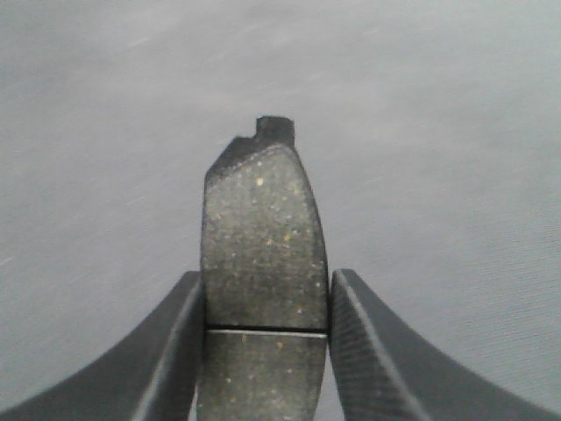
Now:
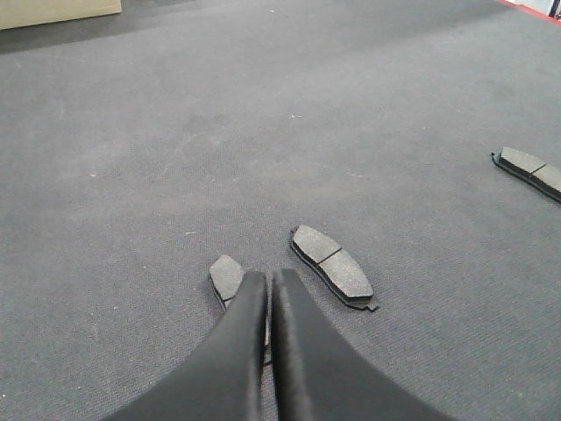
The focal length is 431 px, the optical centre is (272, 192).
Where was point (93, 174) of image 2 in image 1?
[139, 41]
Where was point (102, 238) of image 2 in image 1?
[134, 118]
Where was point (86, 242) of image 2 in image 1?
[116, 118]
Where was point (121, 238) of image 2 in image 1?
[154, 124]
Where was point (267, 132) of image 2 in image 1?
[340, 42]
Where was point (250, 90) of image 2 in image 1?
out of view
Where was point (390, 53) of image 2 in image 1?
out of view
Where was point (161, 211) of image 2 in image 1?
[202, 106]
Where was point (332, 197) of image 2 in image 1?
[392, 142]
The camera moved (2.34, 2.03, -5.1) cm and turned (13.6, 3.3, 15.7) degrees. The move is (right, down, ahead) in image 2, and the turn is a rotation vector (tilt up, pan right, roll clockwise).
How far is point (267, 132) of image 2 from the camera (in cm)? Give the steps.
Same point in image 1: (340, 42)
Lens distortion: small
With the camera's turn undone = (340, 42) rotated by (-13.6, -3.3, -15.7) degrees = (285, 141)
Shift in x = 285 - 267 = 18 px
Pixels from centre = 285 - 272 = 13 px
Depth = (focal length * move right - pixels from centre * move ahead) / shift = (431 * 2.34 - 13 * (-5.1)) / 18 = (1008.54 - (-66.3)) / 18 = 1074.84 / 18 = 59.7 cm
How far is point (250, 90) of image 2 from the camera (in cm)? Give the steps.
Same point in image 1: out of view, so can't triangulate
Depth by eye ~ 68.5 cm
